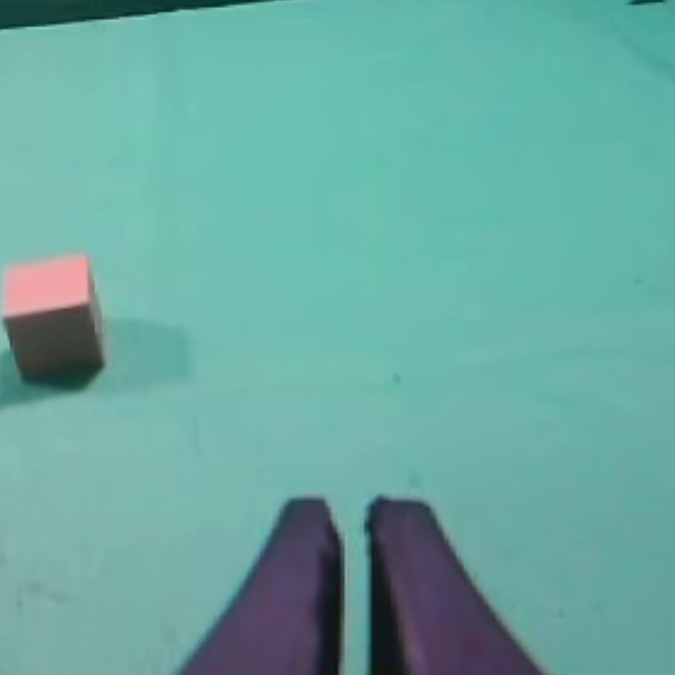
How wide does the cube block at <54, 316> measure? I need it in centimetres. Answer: 3.1 centimetres
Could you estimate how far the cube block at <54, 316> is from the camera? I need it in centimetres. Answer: 38.7 centimetres
